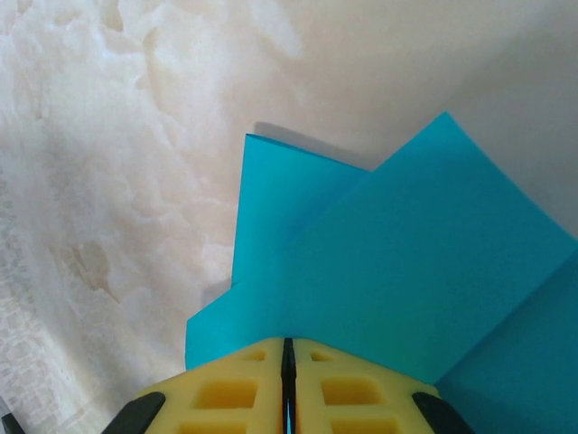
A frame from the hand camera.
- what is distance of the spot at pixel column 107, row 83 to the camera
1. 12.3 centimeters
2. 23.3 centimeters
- 1.
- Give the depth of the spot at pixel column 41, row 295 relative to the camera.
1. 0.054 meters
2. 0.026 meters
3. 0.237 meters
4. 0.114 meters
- 3.
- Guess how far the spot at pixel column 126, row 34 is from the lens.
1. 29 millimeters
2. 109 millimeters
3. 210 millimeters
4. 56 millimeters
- 2.
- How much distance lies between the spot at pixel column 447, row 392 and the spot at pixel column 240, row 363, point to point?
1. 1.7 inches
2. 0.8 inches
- 1.
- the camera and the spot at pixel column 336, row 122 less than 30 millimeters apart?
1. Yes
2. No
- 2.
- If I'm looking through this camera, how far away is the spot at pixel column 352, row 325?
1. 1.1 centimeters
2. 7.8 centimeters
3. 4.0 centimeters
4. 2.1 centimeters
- 2.
